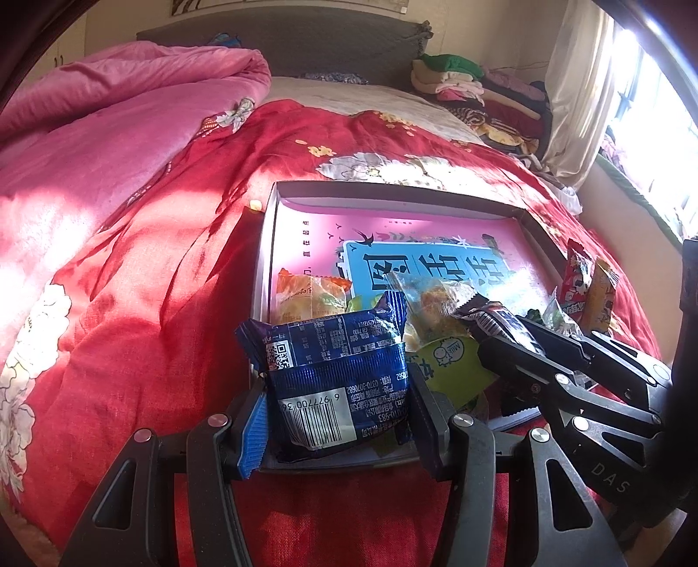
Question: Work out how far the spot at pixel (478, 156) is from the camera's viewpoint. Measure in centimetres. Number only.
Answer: 51.7

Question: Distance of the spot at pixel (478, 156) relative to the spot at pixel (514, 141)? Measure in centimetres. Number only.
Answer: 122.3

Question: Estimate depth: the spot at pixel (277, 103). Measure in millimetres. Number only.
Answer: 453

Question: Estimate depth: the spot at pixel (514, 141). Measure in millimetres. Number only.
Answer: 1224

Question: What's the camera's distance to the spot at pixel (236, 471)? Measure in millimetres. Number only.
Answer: 61

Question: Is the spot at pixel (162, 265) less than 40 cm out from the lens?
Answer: yes

